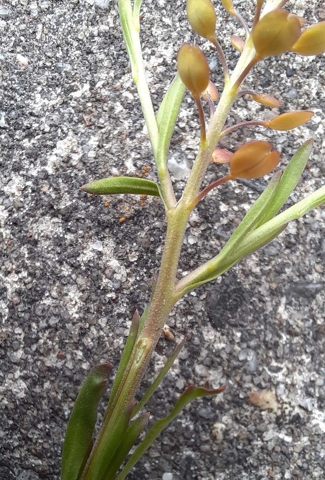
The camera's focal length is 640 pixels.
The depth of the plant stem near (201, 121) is 6 centimeters.
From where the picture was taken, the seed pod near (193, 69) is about 6 centimeters away.
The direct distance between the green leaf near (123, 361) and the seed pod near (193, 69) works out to 3 centimeters.
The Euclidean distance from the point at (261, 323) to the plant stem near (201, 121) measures 3 centimeters.
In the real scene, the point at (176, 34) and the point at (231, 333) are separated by 5 centimeters, point to point.
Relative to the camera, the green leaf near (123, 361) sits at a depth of 7 centimeters.
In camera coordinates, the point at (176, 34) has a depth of 10 centimeters.
